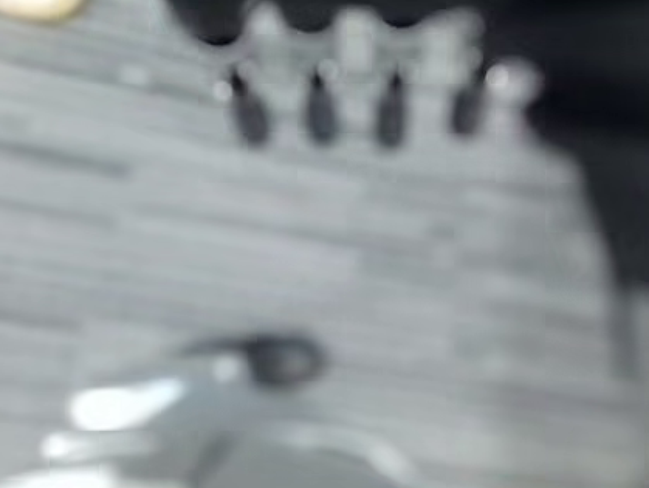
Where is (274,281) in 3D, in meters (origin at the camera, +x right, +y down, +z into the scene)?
(-0.063, 0.048, 0.621)

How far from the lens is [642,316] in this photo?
0.12 metres

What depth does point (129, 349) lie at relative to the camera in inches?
23.45

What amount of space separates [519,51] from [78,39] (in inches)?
28.48

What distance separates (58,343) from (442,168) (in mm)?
532

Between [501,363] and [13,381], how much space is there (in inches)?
23.68

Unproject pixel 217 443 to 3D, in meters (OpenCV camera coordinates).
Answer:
(-0.041, 0.077, 0.183)

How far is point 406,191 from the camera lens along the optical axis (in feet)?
2.17

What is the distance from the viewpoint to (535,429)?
62.3 cm

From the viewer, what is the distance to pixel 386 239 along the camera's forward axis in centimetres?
64.0

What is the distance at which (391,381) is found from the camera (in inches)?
24.68

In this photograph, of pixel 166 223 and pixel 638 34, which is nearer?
pixel 638 34

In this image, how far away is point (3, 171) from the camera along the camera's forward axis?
640 millimetres

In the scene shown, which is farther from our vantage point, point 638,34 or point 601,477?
point 601,477

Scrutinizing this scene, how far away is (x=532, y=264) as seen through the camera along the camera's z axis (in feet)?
2.15

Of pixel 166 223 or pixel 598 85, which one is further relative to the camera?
pixel 166 223

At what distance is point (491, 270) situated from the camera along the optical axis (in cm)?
64.6

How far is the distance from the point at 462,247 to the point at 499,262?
57mm

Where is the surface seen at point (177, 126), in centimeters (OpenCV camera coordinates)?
(-18.9, -15.1, 66.1)

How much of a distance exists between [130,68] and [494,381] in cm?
63.9
